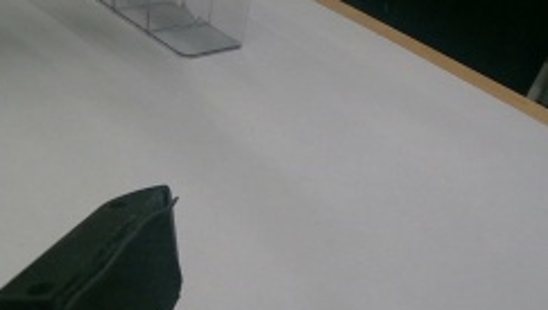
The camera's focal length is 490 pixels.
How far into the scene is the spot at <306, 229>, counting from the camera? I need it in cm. about 24.3 cm
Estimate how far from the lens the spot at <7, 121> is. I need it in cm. about 26.7 cm
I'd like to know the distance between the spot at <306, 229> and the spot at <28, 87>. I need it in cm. about 17.7 cm
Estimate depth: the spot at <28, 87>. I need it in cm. about 29.5 cm
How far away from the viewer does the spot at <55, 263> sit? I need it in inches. about 2.7 in
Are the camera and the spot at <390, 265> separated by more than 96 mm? yep
